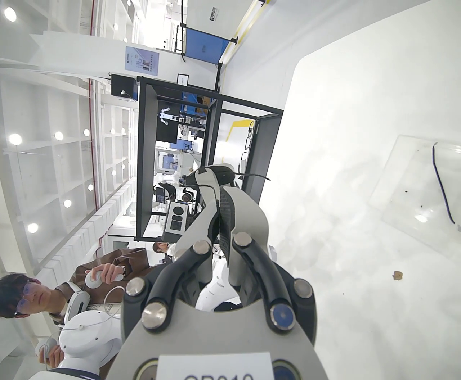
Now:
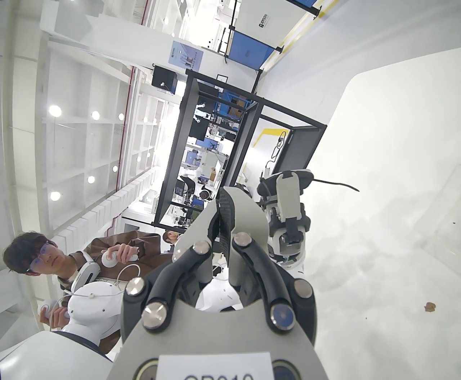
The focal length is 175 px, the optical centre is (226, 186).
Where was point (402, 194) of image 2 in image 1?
[354, 166]
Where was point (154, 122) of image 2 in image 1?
[122, 132]
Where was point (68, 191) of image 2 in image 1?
[46, 220]
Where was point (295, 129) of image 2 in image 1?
[260, 118]
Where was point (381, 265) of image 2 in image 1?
[346, 237]
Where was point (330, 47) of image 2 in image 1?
[284, 31]
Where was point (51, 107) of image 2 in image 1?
[10, 135]
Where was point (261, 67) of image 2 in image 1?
[220, 61]
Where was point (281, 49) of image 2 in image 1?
[235, 39]
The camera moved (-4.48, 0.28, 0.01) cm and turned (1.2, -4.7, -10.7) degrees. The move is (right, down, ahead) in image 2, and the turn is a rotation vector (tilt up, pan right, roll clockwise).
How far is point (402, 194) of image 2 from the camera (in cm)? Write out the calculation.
Match in image 1: (354, 166)
Lens distortion: too large to triangulate
Depth by eye ≈ 26.0 cm
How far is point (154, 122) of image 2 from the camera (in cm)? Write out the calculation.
Match in image 1: (122, 132)
Lens distortion: small
Corrected for the turn = (122, 132) rotated by (-1.2, 4.7, 10.7) degrees = (152, 122)
Shift in x = 152 − 154 = -2 px, too small to triangulate
Depth by eye ≈ 504.5 cm
